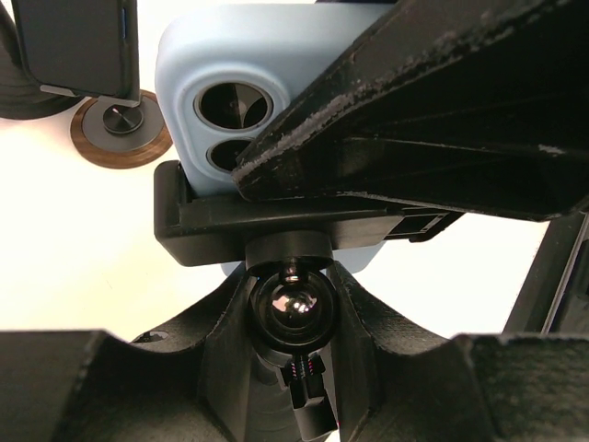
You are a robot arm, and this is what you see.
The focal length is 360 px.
Please estimate the fingertips' distance from the dark phone. Measure in centimeters.
around 23.2 cm

